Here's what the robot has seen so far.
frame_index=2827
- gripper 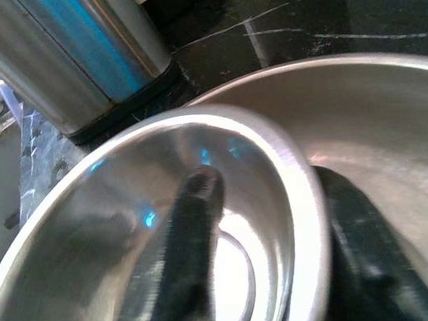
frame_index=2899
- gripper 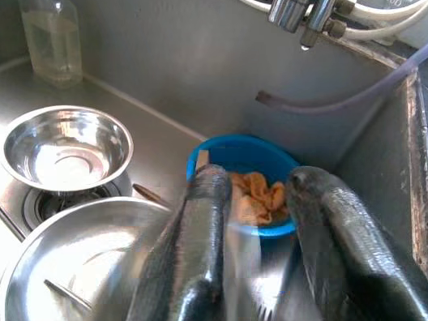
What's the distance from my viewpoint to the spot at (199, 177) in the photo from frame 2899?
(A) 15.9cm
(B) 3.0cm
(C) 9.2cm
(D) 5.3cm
(C)
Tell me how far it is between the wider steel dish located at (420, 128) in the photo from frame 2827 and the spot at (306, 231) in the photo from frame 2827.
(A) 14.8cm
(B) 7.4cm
(B)
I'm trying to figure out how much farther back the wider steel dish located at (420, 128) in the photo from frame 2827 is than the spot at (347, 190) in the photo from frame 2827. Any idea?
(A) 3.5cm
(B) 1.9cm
(A)
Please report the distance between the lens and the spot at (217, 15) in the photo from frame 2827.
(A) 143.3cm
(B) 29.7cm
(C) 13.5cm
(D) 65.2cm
(B)
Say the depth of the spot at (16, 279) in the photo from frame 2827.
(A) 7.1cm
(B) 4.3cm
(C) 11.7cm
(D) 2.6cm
(C)
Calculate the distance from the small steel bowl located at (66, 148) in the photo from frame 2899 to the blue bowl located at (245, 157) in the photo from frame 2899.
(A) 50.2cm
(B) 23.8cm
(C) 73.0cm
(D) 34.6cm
(B)
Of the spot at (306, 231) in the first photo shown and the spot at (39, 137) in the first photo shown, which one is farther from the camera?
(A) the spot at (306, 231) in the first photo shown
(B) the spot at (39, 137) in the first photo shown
(B)
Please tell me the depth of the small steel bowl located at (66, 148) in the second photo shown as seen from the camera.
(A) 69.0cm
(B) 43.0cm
(B)
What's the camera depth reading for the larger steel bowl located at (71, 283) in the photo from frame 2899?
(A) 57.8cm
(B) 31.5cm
(B)
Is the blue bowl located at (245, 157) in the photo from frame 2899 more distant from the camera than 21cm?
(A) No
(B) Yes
(B)
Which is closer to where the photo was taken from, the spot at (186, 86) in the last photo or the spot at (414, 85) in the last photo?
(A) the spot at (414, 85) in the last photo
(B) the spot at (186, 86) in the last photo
(A)
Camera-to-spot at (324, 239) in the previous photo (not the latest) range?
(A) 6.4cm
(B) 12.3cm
(A)
